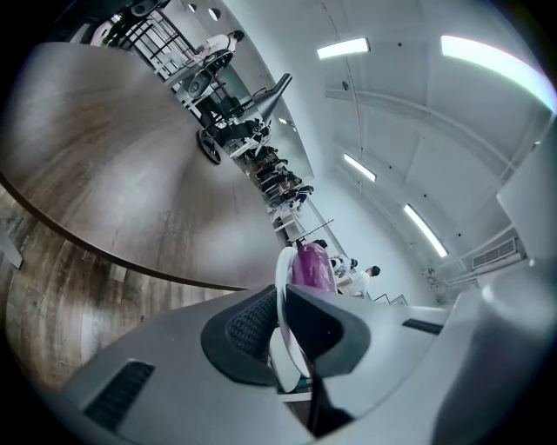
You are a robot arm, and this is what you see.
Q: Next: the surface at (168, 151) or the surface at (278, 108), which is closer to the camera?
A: surface at (168, 151)
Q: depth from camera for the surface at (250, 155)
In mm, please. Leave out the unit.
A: 4935
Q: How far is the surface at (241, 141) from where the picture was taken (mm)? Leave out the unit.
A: 4075
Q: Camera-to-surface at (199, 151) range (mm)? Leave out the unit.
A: 444
